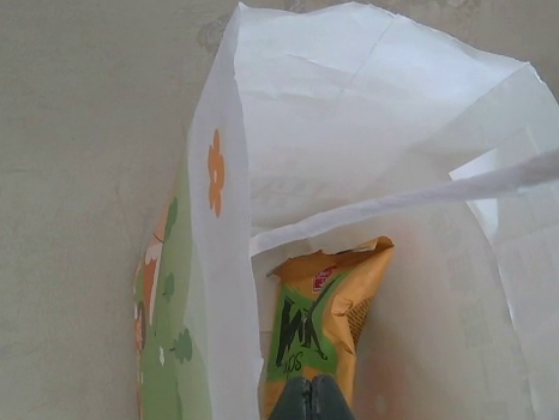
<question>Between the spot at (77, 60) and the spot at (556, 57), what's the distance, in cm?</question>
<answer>It's about 56 centimeters.</answer>
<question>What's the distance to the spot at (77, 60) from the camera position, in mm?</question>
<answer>Its depth is about 405 millimeters.</answer>
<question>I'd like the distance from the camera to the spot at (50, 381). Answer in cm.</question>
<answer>Estimated at 32 centimeters.</answer>
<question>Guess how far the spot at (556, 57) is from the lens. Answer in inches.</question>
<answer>Maybe 23 inches.</answer>
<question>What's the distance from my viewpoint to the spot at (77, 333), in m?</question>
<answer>The camera is 0.33 meters from the spot at (77, 333).</answer>
